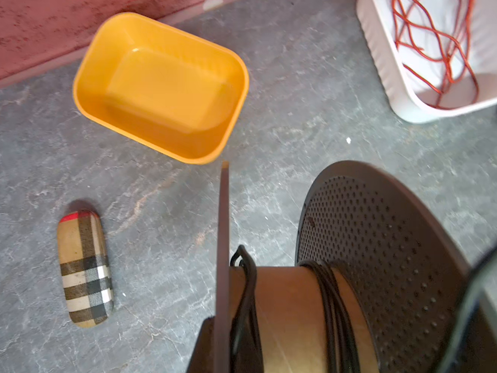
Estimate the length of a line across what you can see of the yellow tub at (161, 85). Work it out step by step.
Physical size: about 24.3 cm
Edges: (87, 53), (236, 119)
Size in the image = sqrt((236 - 87)^2 + (119 - 53)^2) = 163 px
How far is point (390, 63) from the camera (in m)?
0.356
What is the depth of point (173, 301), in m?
0.391
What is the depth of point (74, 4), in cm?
39.5
